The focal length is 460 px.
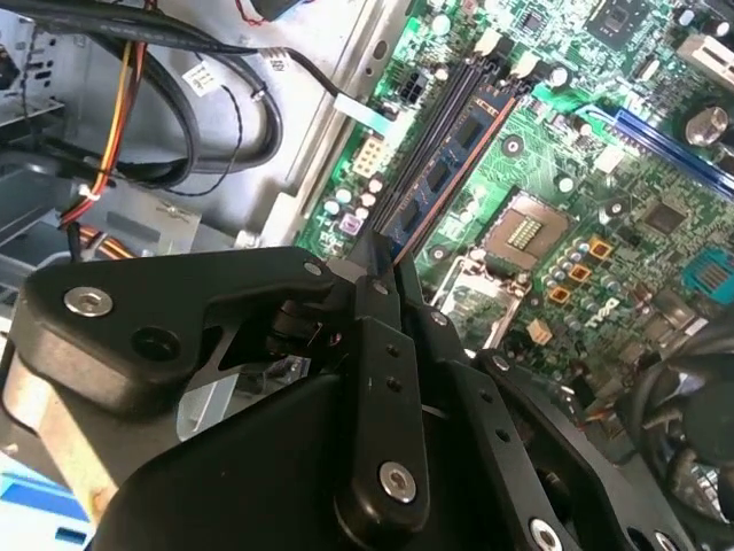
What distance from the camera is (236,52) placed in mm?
205

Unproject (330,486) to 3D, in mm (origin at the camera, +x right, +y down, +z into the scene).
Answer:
(-5, 31, 66)

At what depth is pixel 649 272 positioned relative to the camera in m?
0.284

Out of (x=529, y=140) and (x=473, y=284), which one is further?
(x=473, y=284)

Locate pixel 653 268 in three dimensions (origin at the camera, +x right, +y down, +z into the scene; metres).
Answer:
(0.180, -0.004, 0.282)

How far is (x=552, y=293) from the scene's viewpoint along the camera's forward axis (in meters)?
0.285

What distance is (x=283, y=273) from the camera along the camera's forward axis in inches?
4.03

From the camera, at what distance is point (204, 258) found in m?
0.093

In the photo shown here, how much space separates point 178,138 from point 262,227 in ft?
0.228

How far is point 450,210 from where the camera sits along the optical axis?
26.4cm

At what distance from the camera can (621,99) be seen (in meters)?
0.230

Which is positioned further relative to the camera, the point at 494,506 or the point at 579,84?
the point at 579,84

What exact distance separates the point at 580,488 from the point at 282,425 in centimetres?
5.9

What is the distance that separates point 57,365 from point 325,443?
4.1 cm

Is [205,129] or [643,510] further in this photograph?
[205,129]

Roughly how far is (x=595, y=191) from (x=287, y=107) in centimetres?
18.0

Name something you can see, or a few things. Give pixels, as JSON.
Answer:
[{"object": "ram", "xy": [458, 150]}]

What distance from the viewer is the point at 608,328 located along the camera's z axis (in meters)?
0.307
